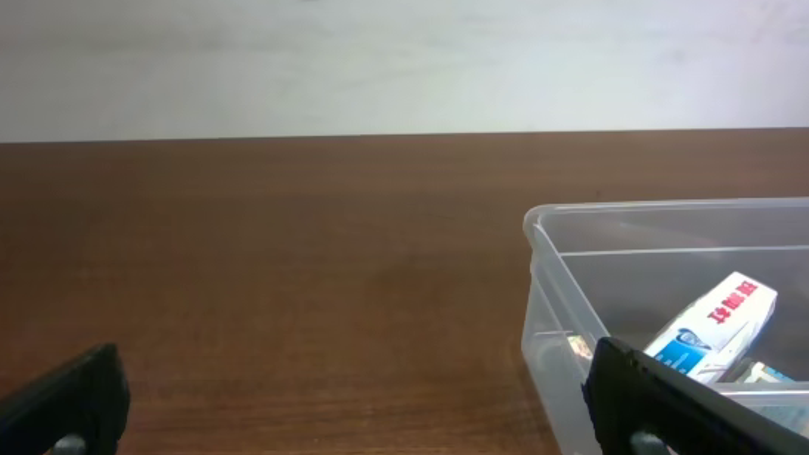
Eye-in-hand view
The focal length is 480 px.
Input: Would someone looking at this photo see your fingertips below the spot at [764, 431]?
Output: no
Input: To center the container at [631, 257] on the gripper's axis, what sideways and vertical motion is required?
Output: 17 cm right, 9 cm down
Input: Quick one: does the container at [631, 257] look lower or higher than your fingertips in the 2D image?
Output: higher
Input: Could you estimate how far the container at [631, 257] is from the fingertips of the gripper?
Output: 26 cm
